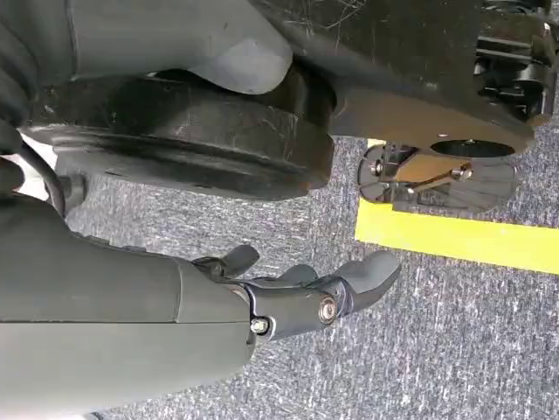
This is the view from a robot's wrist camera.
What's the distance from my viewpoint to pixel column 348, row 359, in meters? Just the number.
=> 0.511
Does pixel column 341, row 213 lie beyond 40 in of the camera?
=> No
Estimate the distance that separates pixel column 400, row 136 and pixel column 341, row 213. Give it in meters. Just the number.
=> 0.348
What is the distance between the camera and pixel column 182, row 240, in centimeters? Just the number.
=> 77.7
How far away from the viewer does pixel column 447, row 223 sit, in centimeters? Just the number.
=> 45.3
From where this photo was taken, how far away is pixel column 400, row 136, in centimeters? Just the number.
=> 19.4
